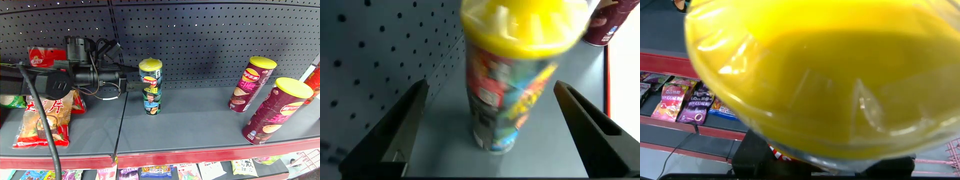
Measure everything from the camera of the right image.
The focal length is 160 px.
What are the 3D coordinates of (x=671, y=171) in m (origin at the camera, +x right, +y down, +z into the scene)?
(-0.793, 0.498, 1.025)

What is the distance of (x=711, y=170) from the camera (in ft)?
3.376

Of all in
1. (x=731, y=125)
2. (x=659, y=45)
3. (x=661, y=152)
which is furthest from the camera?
(x=661, y=152)

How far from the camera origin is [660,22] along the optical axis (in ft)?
1.285

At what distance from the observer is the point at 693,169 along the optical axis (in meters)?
1.031

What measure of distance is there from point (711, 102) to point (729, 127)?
0.148 metres

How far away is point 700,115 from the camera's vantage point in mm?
690

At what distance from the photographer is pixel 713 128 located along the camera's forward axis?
0.674 meters

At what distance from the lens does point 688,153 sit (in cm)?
103.3

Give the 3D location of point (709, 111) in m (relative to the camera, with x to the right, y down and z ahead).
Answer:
(-0.380, 0.088, 0.692)

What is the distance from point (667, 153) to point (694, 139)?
0.699ft

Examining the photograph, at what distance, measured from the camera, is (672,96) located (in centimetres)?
72.6

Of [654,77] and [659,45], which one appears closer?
[659,45]

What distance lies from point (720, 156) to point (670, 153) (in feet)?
1.191

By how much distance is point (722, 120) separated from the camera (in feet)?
2.255

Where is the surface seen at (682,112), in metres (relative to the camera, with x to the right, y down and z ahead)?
(-0.501, 0.092, 0.705)

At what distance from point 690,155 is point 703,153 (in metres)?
0.105

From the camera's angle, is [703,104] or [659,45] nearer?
[659,45]

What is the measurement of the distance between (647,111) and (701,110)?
25.5 cm

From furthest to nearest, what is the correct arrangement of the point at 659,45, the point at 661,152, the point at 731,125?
1. the point at 661,152
2. the point at 731,125
3. the point at 659,45

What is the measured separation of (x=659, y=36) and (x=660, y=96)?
1.790 ft

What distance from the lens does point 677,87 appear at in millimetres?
743

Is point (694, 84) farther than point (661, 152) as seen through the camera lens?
No
